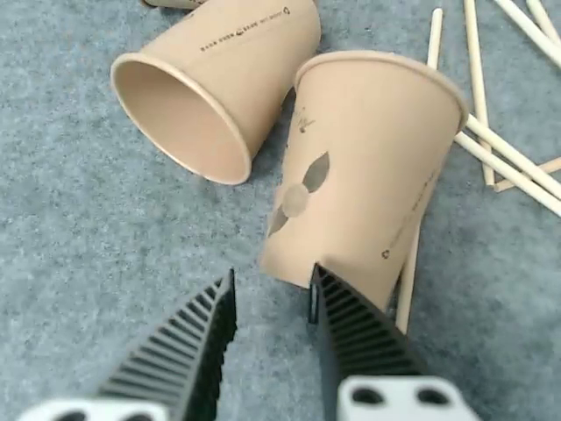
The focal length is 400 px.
**The spot at pixel column 163, row 359 or the spot at pixel column 121, row 319, which one's closer? Reply in plain English.**
The nearer one is the spot at pixel column 163, row 359.

**what depth is the spot at pixel column 364, row 327 at
Reply in plain English.**
About 9.3 cm.

**Would the spot at pixel column 422, row 115 be farther from the viewpoint than the spot at pixel column 131, row 177? Write 1 for yes and 0 for no.**
0

**How far is the spot at pixel column 364, row 327 located from the spot at pixel column 422, row 115? Reply in plain English.**
Somewhere around 7.3 cm.

**Camera distance of the spot at pixel column 379, row 165? Reply in plain English.**
I'd estimate 12.9 cm.

**Depth of the spot at pixel column 93, row 196 from the viewer? Reply in plain English.**
Depth: 19.5 cm.

